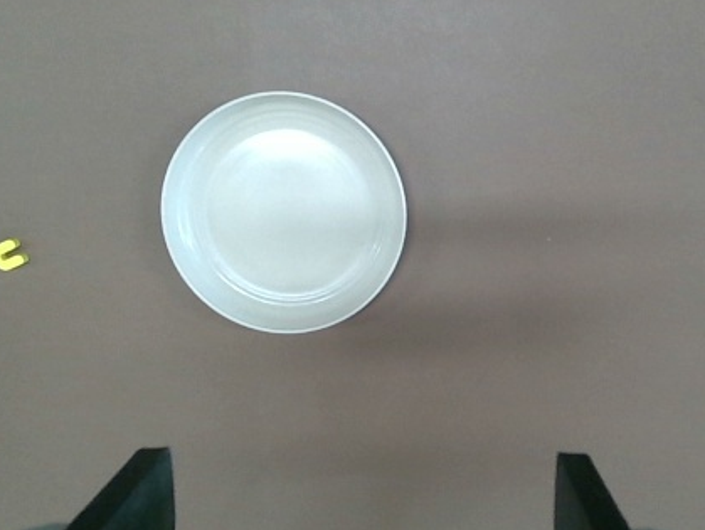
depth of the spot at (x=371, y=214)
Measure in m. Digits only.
0.545

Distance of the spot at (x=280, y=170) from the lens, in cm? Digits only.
54.4

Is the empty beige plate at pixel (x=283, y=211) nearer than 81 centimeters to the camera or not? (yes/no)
Yes

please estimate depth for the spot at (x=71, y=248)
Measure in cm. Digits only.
58.0

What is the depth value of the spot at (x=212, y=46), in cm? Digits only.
52.9

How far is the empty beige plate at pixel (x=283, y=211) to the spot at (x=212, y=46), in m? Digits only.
0.145

